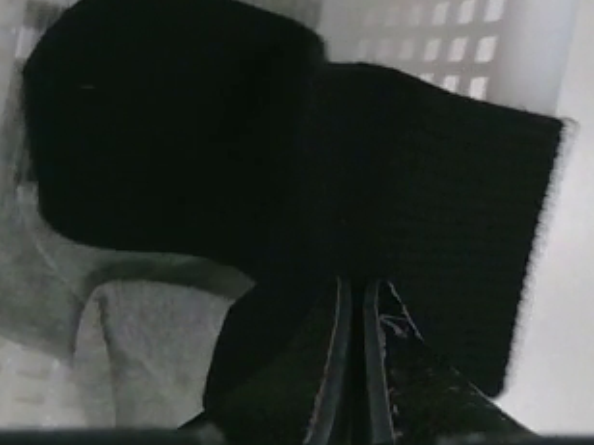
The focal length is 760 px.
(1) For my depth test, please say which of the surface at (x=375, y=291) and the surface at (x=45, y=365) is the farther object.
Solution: surface at (x=45, y=365)
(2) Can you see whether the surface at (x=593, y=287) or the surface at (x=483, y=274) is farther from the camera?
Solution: surface at (x=593, y=287)
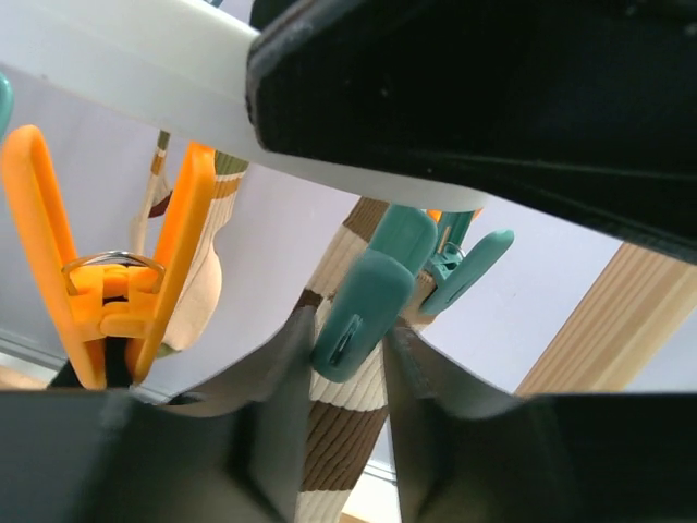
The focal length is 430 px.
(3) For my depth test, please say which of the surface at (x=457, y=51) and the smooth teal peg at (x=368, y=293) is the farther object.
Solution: smooth teal peg at (x=368, y=293)
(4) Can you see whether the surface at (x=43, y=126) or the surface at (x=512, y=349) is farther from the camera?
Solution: surface at (x=512, y=349)
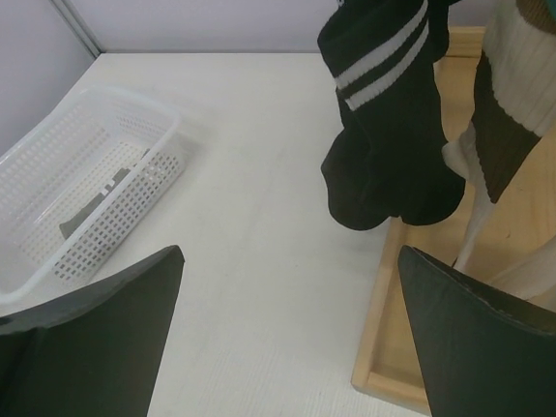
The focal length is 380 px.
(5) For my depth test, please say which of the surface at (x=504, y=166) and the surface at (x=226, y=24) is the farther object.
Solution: surface at (x=226, y=24)
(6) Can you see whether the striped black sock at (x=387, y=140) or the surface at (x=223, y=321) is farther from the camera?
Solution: surface at (x=223, y=321)
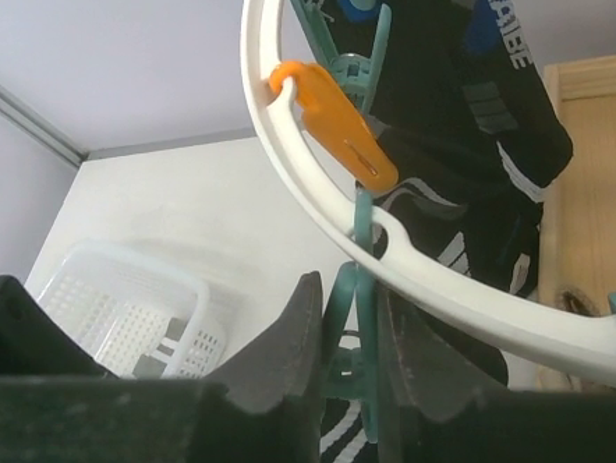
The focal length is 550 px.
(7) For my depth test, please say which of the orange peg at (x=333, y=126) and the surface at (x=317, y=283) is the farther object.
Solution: orange peg at (x=333, y=126)
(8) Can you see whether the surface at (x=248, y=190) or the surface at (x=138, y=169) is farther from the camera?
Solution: surface at (x=138, y=169)
